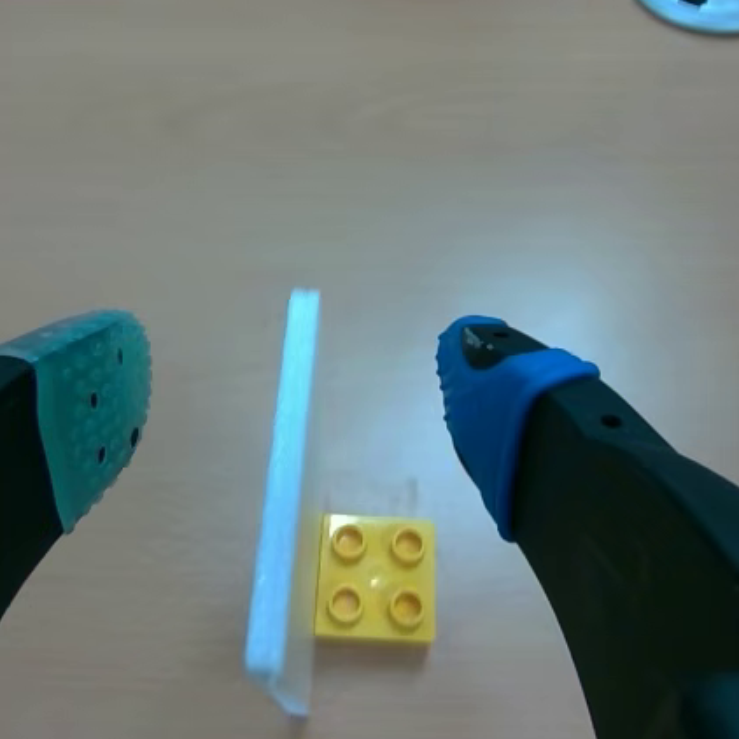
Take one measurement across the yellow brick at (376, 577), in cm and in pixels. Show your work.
Actual span ≈ 3.1 cm
Opposite edges: (374, 642), (379, 517)
Span in the image = √((379 - 374)² + (642 - 517)²) = 125 px
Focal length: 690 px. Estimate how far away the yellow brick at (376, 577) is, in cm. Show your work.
Distance from the camera = focal length · actual span / span in the image = 690 · 3.1 / 125 = 17.1 cm
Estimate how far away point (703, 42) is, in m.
0.326
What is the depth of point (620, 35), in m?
0.330
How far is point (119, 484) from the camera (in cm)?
22.6
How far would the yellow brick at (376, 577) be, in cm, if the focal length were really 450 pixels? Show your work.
Distance from the camera = focal length · actual span / span in the image = 450 · 3.1 / 125 = 11.2 cm
